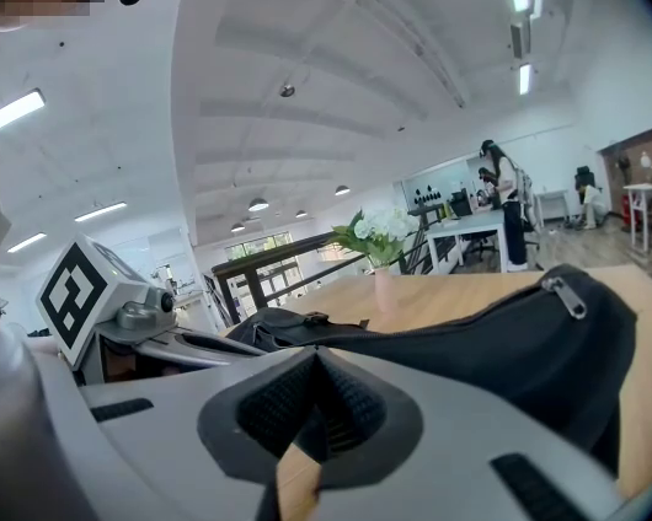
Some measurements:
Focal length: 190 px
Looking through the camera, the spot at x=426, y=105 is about eleven feet away.
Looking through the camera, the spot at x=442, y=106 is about eleven feet away.
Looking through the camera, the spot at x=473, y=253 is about nine feet away.
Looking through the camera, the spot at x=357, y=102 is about ten feet away.
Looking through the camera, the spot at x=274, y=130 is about eleven feet away.
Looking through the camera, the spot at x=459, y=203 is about nine feet away.
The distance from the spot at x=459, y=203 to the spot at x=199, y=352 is twelve feet.
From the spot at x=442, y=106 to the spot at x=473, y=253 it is thirteen feet.
